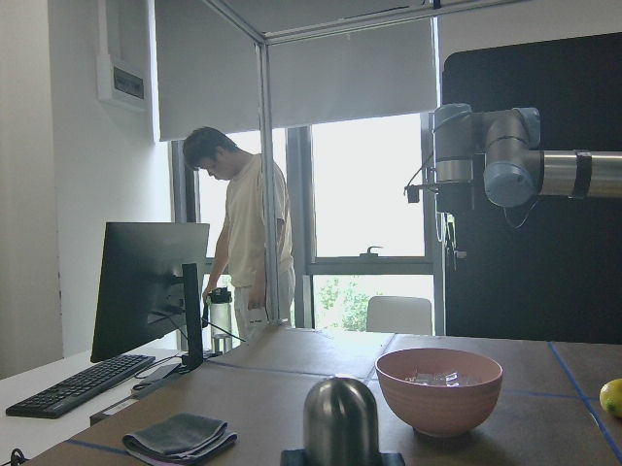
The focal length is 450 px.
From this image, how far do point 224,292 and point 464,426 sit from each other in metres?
0.97

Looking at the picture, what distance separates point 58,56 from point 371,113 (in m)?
1.62

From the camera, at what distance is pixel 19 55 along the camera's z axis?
87.11 inches

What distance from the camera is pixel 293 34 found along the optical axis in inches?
54.49

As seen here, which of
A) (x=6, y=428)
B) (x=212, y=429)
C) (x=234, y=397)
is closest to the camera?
(x=212, y=429)

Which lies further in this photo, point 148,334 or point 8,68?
point 8,68

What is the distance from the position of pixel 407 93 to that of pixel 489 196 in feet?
6.04

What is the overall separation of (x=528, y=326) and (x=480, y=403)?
1.60 meters

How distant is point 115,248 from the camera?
1014 mm

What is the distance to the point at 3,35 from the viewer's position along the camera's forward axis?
7.351 feet

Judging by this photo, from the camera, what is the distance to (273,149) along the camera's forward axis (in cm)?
147.4

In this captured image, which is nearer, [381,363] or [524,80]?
[381,363]

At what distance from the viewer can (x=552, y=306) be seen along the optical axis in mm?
2023

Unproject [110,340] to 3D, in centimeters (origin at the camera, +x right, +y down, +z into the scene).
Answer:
(-45.9, 23.9, 103.1)

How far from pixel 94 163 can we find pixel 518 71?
2.19 m

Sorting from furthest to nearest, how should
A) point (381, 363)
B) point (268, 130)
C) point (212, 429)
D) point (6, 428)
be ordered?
1. point (268, 130)
2. point (6, 428)
3. point (381, 363)
4. point (212, 429)

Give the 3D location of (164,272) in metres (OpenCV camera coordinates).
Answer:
(-0.400, 0.100, 1.233)

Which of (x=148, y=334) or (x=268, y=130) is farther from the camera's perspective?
(x=268, y=130)

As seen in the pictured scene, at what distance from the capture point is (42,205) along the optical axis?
2.18m

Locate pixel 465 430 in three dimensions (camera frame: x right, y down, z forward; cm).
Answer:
(22.5, 28.6, 66.1)

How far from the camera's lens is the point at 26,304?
2.22m

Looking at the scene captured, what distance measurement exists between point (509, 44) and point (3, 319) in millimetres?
2901

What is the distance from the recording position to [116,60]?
253.7 centimetres
